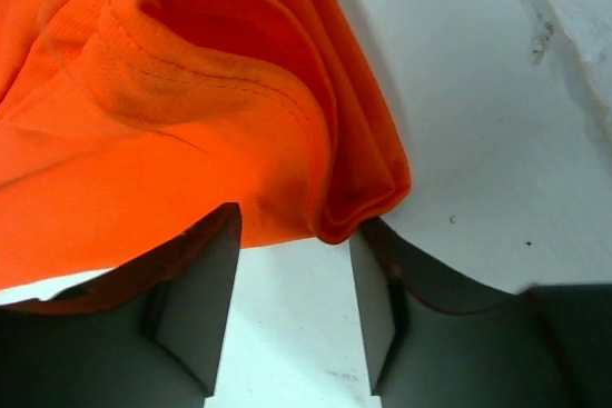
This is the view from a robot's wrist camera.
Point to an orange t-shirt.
160,116
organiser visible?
no
